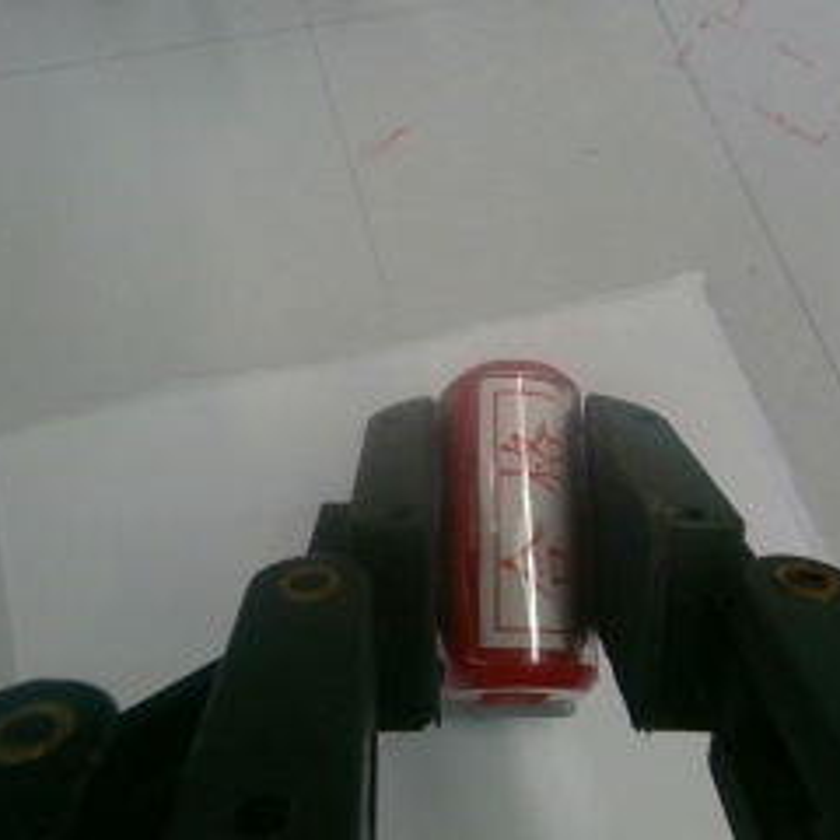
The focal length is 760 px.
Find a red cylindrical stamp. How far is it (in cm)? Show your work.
Position in the image: (512, 610)
Edges: (501, 361), (522, 703)
Size in pixels = sqrt((522 - 501)^2 + (703 - 361)^2) = 343 px
Real size: about 4.0 cm
Depth = focal length * real size / size in pixels = 760 * 4.0 / 343 = 8.9 cm
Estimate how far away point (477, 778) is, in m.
0.132
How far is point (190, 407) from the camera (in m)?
0.155
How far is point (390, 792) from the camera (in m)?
0.131
